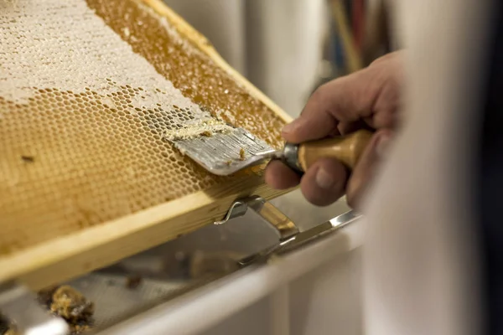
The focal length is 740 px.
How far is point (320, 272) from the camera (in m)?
0.631
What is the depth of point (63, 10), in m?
0.746
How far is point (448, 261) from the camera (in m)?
0.412
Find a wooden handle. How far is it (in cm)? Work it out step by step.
Pixel: (334, 149)
Opposite edges: (298, 157), (370, 140)
Apparent size = √((370 - 298)² + (157 - 140)²) = 74 px
Physical size ≈ 5.9 cm
Depth = focal length × physical size / apparent size = 740 × 5.9 / 74 = 59.0 cm
